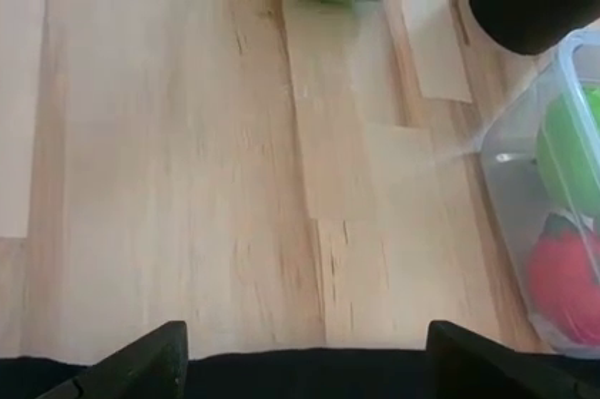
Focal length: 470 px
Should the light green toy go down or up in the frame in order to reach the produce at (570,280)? down
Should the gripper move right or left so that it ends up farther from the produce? left
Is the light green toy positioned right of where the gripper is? yep
